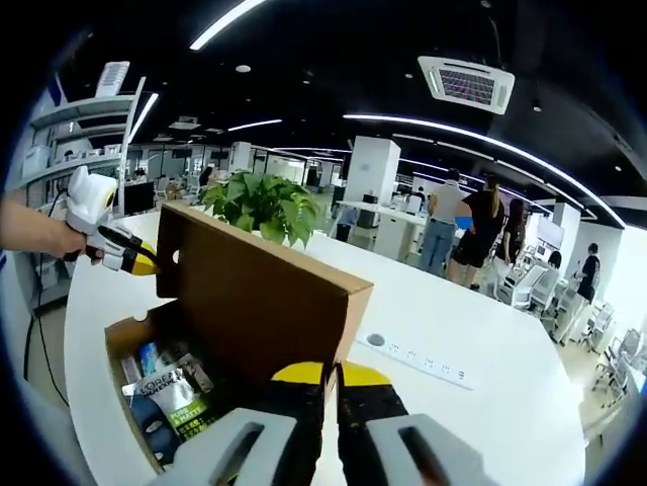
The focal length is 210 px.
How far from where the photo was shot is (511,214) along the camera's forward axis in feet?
6.09

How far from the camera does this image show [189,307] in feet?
0.85

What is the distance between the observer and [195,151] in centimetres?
495.4

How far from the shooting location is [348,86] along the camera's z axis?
2.55 metres

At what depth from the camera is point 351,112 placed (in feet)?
11.71

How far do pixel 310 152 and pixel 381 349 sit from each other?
6.28 metres

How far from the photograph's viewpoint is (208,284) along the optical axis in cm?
21.5

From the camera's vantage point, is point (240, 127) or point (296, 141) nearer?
point (240, 127)

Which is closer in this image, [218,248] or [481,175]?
[218,248]

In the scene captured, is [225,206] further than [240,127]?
No

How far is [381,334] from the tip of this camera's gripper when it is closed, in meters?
0.36

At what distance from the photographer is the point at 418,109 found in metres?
2.81

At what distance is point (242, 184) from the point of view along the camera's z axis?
0.50 m

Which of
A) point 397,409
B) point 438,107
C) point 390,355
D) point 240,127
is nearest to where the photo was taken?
point 397,409

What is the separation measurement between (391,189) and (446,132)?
229.4 centimetres

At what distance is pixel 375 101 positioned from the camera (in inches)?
115.05

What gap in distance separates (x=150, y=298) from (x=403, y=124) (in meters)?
5.05

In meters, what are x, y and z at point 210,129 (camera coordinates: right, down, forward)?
(-3.530, -3.895, 4.708)

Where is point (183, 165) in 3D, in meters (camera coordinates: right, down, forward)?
(-4.409, -2.863, 4.843)

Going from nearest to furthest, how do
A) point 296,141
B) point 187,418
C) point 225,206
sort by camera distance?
1. point 187,418
2. point 225,206
3. point 296,141

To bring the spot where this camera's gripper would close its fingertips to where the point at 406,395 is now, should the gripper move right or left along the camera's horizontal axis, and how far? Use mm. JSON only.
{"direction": "right", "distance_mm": 121}

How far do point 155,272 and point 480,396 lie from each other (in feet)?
2.01

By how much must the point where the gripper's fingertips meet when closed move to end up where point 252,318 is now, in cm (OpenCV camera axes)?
(-8.0, -0.4, 4.9)

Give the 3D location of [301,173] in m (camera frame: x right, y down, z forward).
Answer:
(-0.834, -2.561, 5.886)

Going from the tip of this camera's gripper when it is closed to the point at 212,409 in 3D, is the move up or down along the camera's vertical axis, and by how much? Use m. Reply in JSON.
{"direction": "down", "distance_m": 0.103}

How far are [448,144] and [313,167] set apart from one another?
3735 mm

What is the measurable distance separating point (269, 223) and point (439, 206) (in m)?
2.39
